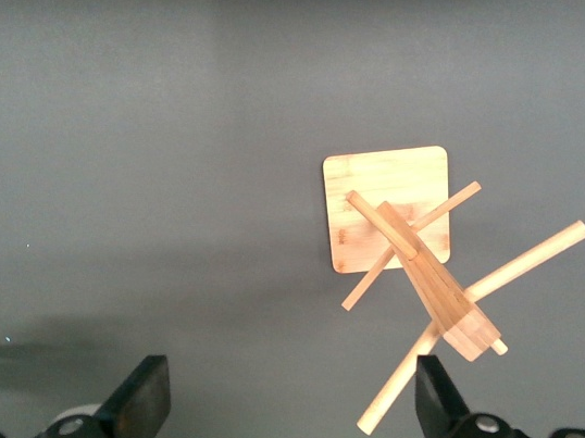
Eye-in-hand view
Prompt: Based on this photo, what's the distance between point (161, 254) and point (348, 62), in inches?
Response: 14.2 inches.

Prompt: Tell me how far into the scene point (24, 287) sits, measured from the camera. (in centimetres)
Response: 61.8 centimetres.

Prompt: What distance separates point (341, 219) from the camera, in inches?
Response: 22.1 inches.

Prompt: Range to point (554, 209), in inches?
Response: 21.7 inches.

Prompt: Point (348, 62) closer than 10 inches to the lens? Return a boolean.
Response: False

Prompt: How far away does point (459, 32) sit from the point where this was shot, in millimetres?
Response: 511 millimetres.

